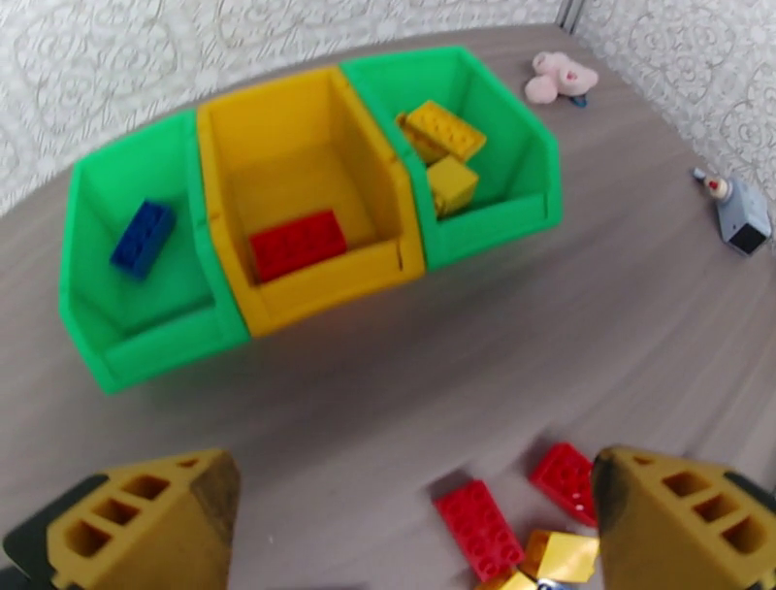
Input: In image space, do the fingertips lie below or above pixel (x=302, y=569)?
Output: Above.
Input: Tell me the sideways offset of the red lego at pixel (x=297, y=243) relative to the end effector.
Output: Left 3.0 in.
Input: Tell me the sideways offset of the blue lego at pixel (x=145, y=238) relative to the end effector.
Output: Left 8.2 in.
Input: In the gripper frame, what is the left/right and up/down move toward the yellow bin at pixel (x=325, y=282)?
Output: Left 2.0 in / down 1.1 in.
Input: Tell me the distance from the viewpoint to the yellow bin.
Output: About 9.6 in.
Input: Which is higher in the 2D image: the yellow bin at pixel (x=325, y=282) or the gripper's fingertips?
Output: The yellow bin at pixel (x=325, y=282).
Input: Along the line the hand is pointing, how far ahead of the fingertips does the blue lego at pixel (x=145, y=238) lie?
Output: About 7.7 in.
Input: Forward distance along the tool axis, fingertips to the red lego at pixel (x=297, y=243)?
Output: About 7.8 in.
